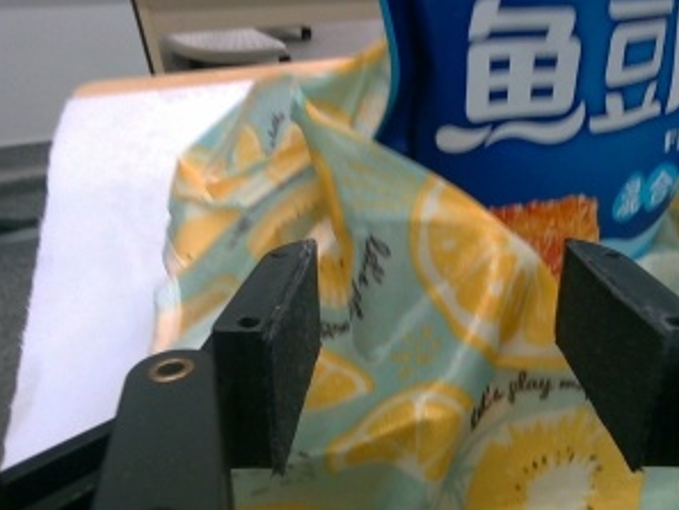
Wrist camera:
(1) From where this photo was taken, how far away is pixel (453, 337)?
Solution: 9.8cm.
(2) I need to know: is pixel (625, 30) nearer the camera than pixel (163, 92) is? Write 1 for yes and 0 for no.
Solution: 1
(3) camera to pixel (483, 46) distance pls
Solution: 12.7cm.
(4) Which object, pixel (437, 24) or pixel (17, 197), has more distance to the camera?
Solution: Pixel (17, 197).
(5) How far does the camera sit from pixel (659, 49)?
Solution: 13.3cm.
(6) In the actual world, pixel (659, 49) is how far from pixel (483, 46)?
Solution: 5.5cm.
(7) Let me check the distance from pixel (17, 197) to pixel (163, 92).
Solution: 113.5cm.
